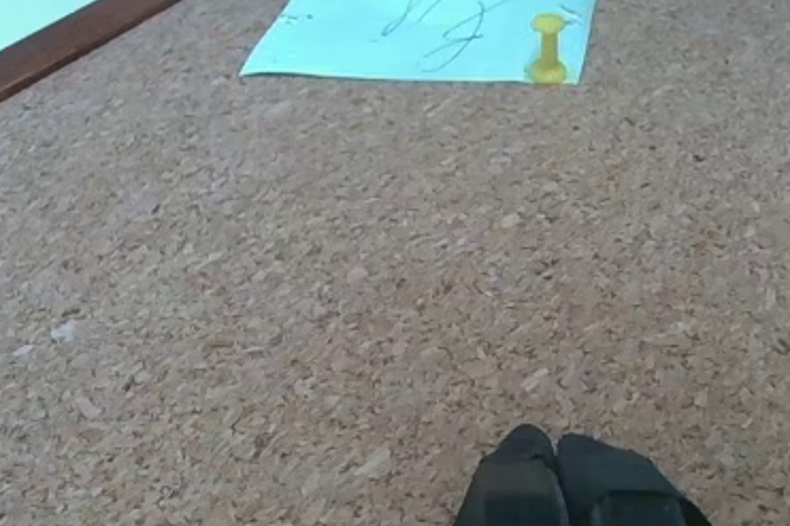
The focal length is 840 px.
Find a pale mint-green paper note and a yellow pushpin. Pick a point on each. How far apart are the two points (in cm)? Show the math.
Pale mint-green paper note: at (433, 15), depth ≈ 18.9 cm
Yellow pushpin: at (548, 69), depth ≈ 16.9 cm
Difference in the image plane ≈ 3.1 cm
Depth difference = 18.9 - 16.9 = 2.0 cm
Distance = √(difference in the image plane² + depth difference²) = √(3.1² + 2.0²) = 3.7 cm
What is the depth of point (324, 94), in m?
0.172
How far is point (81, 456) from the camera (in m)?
0.116
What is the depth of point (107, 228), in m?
0.149
